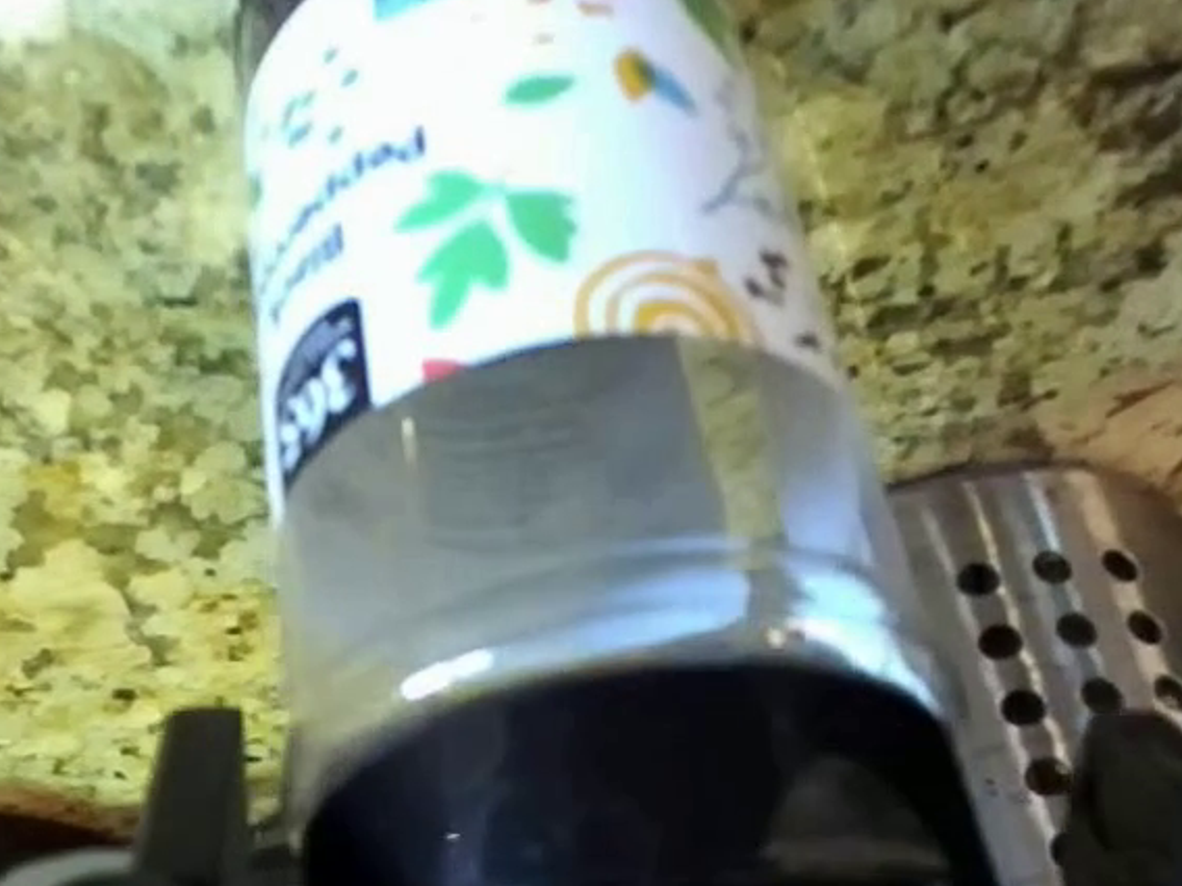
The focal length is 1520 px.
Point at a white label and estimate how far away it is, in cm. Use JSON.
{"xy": [506, 150], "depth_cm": 16.0}
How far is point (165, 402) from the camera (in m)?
0.292
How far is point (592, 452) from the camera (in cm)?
14.5
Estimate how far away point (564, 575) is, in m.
0.140
